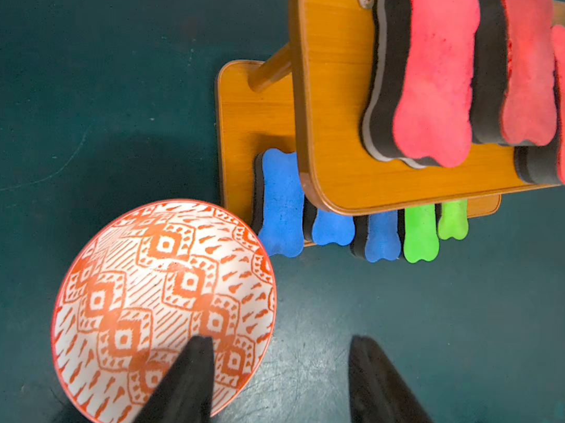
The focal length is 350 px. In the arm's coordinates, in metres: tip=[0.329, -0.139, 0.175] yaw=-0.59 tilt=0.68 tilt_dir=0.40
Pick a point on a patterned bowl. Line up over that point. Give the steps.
Patterned bowl: at (171, 275)
Where the gripper would land: (190, 262)
Gap right in the picture ≈ -0.010 m
Gap up in the picture ≈ -0.008 m
Picture right, in the arm's axes = (cos(yaw), sin(yaw)) = (cos(-0.59), sin(-0.59)) = (0.831, -0.556)
Picture up, in the arm's axes = (-sin(yaw), cos(yaw)) = (0.556, 0.831)
Move = gap right × picture right + gap up × picture up = -0.010 × (0.831, -0.556) + (-0.008) × (0.556, 0.831) = (-0.013, -0.001) m
Goal = tip + move = (0.329, -0.139) + (-0.013, -0.001) = (0.316, -0.140) m
Distance to move = √((-0.013)² + (-0.001)²) = 0.013 m
Lined up before moving (within 0.02 m)? 0.013 < 0.02, so yes
